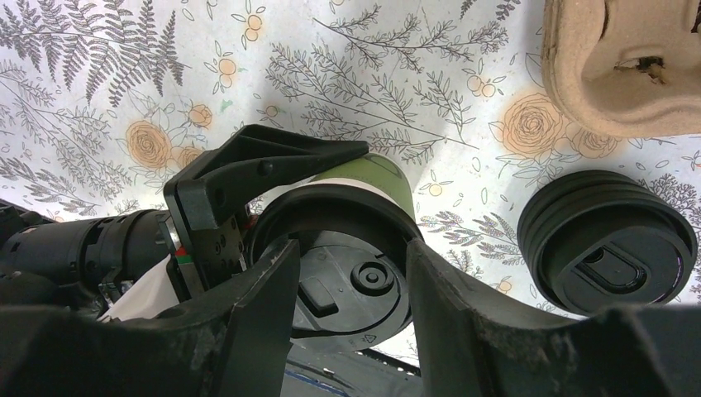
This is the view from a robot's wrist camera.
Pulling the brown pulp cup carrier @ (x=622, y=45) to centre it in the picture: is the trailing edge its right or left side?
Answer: Right.
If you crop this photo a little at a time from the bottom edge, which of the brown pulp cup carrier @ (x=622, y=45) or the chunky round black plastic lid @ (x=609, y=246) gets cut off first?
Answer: The chunky round black plastic lid.
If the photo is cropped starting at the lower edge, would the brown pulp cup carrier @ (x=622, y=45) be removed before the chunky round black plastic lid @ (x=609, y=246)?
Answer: No.
